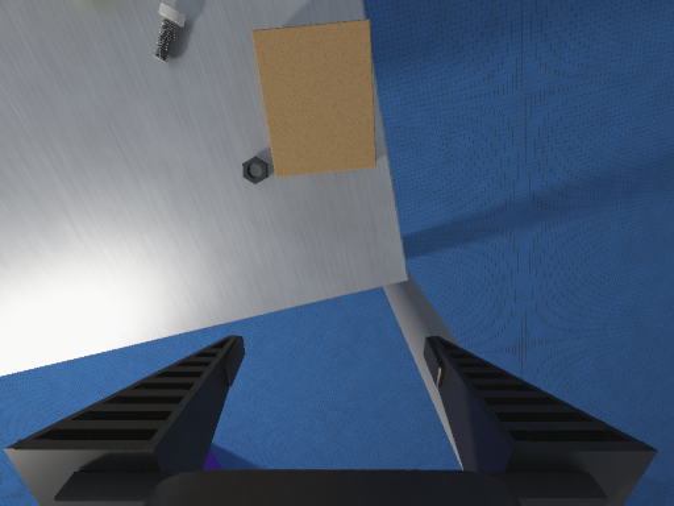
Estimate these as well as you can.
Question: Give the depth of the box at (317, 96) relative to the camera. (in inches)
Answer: 7.9in

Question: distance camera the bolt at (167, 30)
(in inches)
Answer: 7.9in

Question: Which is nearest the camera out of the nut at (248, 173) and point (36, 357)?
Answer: the nut at (248, 173)

